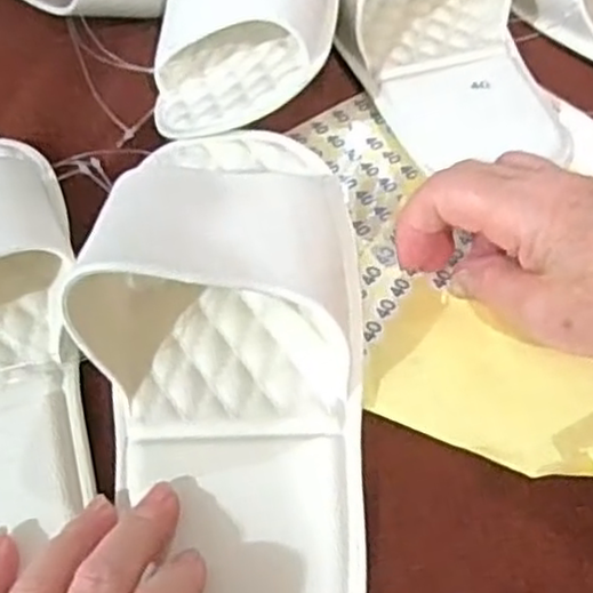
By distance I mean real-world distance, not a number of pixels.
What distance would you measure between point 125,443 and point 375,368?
0.107 meters

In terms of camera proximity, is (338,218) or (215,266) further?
(338,218)

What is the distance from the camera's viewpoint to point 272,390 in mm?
319

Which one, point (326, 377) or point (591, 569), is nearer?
point (591, 569)

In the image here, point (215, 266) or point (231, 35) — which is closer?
point (215, 266)

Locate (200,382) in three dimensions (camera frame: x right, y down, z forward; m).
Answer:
(-0.039, 0.035, 0.324)

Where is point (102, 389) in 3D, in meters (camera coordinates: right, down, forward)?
(-0.081, 0.038, 0.329)

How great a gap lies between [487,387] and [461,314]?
0.039 meters

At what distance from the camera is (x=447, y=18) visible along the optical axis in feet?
1.546

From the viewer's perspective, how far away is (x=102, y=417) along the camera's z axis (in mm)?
321

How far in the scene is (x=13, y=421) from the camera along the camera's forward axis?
31.7cm

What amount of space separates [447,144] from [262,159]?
0.295 ft

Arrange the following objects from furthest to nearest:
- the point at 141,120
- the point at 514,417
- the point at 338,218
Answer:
the point at 141,120
the point at 338,218
the point at 514,417

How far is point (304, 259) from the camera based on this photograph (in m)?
0.324

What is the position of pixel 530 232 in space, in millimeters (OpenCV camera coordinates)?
(85, -23, 302)

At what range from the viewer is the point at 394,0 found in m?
0.487

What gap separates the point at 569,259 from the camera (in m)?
0.293

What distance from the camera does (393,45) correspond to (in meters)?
0.454

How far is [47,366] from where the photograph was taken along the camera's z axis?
13.11 inches

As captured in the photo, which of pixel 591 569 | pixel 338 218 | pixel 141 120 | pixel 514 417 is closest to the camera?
pixel 591 569

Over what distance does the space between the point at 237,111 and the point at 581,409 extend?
0.212 metres

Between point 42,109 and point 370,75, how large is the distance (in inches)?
7.35
